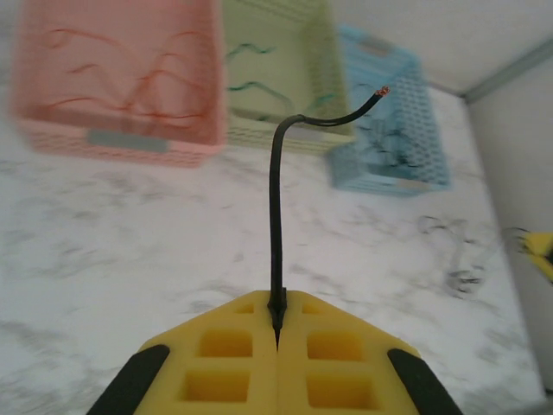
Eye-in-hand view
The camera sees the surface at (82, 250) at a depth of 37.0 centimetres.
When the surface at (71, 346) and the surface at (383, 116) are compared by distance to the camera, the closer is the surface at (71, 346).
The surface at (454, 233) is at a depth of 69.0 centimetres.
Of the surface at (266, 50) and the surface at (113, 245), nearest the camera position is the surface at (113, 245).
